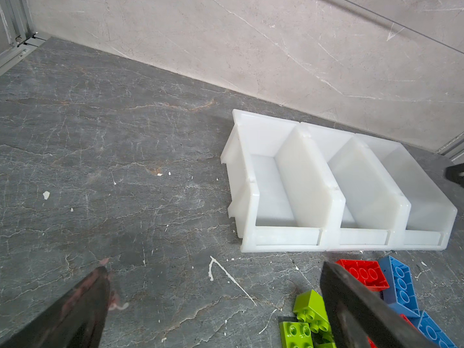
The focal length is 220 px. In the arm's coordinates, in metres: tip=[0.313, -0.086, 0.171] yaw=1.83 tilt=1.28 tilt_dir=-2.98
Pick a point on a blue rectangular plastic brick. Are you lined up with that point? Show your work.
Blue rectangular plastic brick: at (398, 295)
Going straight down, the gripper lands at: (167, 344)
Gap right in the image ~ 0.289 m
Gap up in the image ~ 0.052 m
Image right, in the arm's axes = (cos(yaw), sin(yaw)) = (cos(1.83), sin(1.83)) = (-0.256, 0.967)
Image up, in the arm's axes = (-sin(yaw), cos(yaw)) = (-0.967, -0.256)
Move = gap right * image right + gap up * image up = 0.289 * (-0.256, 0.967) + 0.052 * (-0.967, -0.256) = (-0.124, 0.266) m
Goal = tip + move = (0.313, -0.086) + (-0.124, 0.266) = (0.189, 0.180) m
Length of the move = sqrt((-0.124)**2 + 0.266**2) = 0.293 m
Lined up (within 0.02 m)? 0.293 >= 0.02, so no
